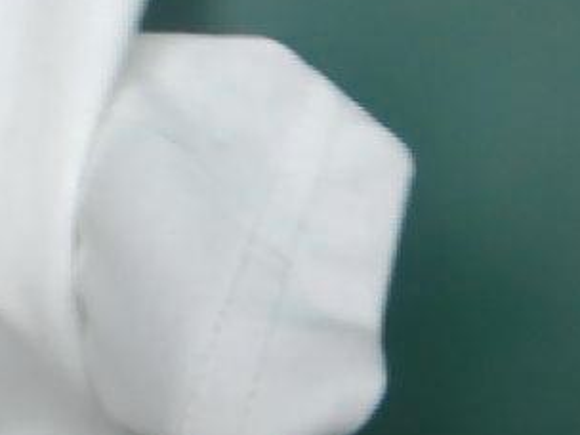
From this vantage point, how far off is the spot at pixel x=571, y=191? Answer in centimeters. Just the number.
=> 18.4
Depth difference? the spot at pixel x=420, y=201 vs. the spot at pixel x=203, y=422. Answer in centimeters. Just the number.
=> 7.8
Depth estimate for the spot at pixel x=571, y=134, please. Answer in centimeters. Just the number.
=> 18.3
does the spot at pixel x=500, y=216 exceed 9 centimetres in distance from the camera
Reply YES or NO.
=> YES.
please estimate depth for the spot at pixel x=443, y=323
Answer in centimeters. Just the number.
=> 19.0
What is the distance between the spot at pixel x=420, y=201 and the spot at pixel x=500, y=216, measured point to point? Answer in centimeters. Just the number.
=> 1.5
Does the spot at pixel x=393, y=62 fall at a range of less than 8.5 centimetres from the camera? Reply YES or NO.
=> NO.
